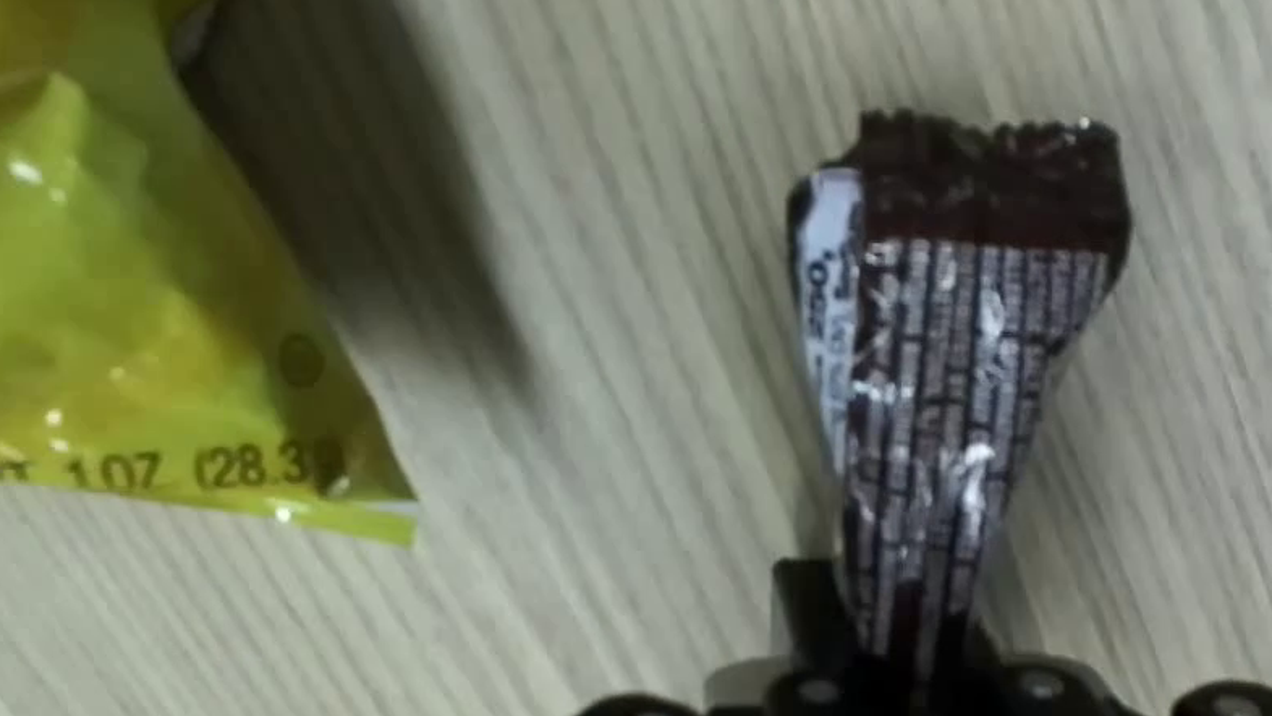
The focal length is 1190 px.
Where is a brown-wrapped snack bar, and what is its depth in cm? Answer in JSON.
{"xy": [952, 362], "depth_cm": 11.9}
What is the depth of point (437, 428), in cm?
18.5
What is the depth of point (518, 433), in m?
0.18
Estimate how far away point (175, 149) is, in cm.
12.5
